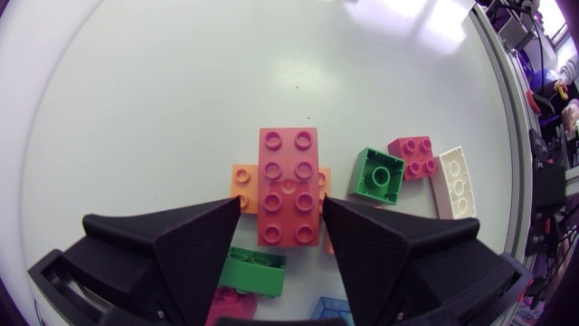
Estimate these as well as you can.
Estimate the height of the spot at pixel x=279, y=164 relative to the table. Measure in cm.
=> 4.3
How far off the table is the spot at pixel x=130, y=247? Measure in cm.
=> 9.8
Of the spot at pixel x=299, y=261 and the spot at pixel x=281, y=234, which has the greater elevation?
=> spot at pixel x=281, y=234
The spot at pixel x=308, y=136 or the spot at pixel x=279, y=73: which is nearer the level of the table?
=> spot at pixel x=279, y=73
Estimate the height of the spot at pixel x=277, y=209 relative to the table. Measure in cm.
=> 4.4
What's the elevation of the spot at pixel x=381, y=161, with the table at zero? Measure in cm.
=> 1.8
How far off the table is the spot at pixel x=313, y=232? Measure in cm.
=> 4.4
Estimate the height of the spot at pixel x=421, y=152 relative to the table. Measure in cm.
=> 2.0
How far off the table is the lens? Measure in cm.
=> 14.6
